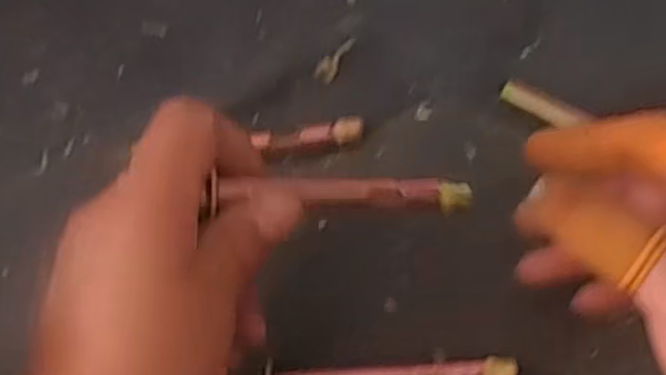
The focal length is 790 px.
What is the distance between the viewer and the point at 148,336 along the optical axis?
0.232 m

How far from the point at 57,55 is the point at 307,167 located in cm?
13.8

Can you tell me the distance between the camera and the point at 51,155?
0.381 m

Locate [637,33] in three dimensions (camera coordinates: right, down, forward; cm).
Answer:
(15.1, -7.5, 39.9)

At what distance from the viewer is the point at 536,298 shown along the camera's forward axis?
319mm

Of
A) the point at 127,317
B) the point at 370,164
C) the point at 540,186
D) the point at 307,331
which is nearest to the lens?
the point at 127,317

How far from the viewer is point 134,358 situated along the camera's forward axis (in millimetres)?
229

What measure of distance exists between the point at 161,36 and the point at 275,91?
0.218ft

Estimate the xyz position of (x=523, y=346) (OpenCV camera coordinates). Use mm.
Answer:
(77, 64, 314)

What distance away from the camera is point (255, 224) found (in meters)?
0.274

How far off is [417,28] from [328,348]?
0.167 m

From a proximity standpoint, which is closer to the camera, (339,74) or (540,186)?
(540,186)

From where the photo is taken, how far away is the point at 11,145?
0.385 metres

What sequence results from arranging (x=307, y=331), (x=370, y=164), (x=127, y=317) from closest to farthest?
(x=127, y=317) < (x=307, y=331) < (x=370, y=164)

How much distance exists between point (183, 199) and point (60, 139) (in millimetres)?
159

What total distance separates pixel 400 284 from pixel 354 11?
5.90 inches

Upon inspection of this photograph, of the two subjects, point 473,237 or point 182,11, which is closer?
point 473,237

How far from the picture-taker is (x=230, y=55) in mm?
399

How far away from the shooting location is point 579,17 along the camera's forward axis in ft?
1.328

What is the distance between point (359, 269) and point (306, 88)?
0.101 m

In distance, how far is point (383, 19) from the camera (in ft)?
1.313

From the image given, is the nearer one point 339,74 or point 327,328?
point 327,328

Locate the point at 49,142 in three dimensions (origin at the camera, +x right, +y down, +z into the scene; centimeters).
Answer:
(-13.3, -2.0, 38.3)
